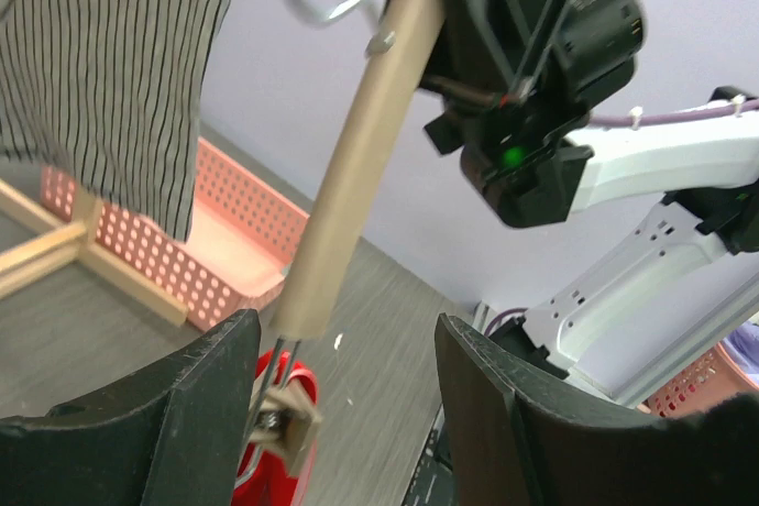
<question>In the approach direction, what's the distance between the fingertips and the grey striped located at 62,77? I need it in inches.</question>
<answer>Roughly 6.2 inches.</answer>
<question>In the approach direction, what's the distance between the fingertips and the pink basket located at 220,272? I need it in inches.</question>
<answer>Roughly 8.4 inches.</answer>
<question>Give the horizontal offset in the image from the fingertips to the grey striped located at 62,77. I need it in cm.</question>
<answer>Left 15.2 centimetres.</answer>
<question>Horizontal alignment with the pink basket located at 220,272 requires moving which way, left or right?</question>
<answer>Left.</answer>
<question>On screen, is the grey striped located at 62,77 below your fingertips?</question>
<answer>No.</answer>
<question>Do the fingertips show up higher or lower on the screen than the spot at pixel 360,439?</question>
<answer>Higher.</answer>
